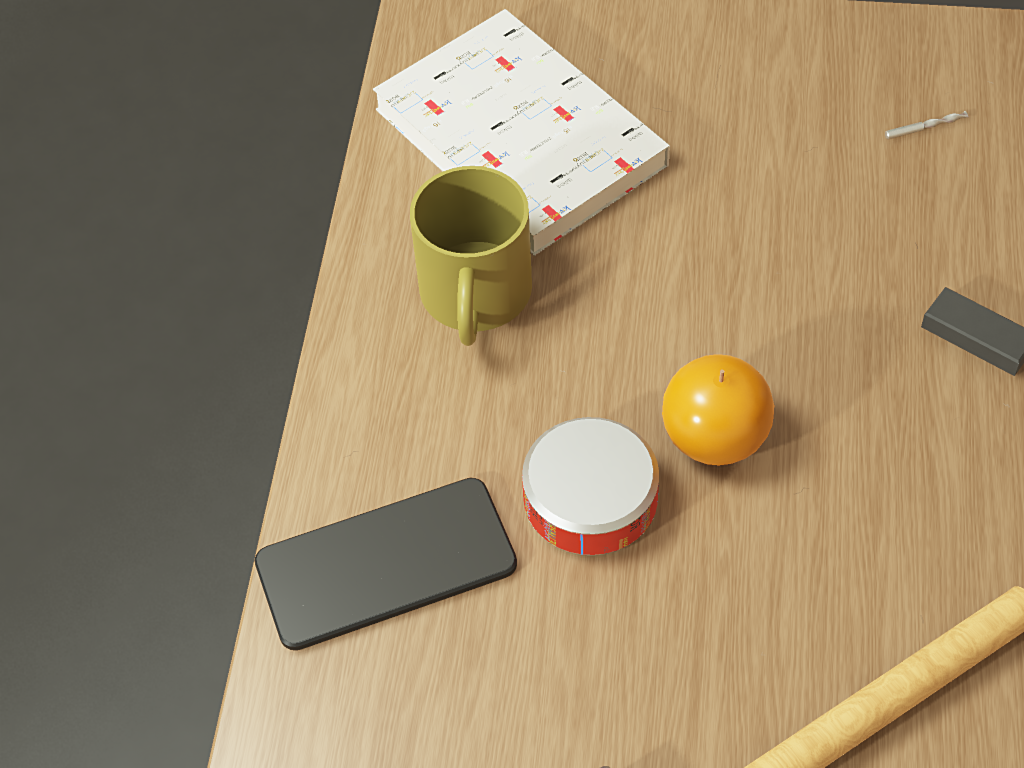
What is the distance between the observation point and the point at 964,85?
1.31 m

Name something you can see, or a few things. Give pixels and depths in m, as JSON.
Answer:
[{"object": "mug", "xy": [467, 227], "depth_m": 1.223}, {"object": "phone", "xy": [384, 563], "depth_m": 1.089}]

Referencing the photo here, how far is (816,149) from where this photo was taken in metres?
1.28

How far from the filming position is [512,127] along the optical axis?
1.27 metres

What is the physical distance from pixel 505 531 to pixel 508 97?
0.36 meters

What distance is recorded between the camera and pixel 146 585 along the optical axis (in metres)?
1.94

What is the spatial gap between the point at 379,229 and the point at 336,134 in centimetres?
109.2

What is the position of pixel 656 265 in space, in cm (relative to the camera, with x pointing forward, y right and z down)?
(122.4, 10.0, -8.2)

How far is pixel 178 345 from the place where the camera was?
2.13 meters

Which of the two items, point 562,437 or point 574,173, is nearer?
point 562,437

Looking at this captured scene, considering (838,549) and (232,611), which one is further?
(232,611)

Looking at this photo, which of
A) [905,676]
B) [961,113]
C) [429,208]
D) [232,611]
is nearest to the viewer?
[905,676]

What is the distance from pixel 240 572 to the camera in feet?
6.39

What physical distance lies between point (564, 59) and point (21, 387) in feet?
3.40

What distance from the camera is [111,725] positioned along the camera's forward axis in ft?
6.07

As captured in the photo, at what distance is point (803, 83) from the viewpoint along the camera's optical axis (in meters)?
1.32

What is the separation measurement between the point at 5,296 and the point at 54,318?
0.07 m

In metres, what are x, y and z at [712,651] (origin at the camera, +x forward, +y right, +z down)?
(1.056, 0.120, 0.160)
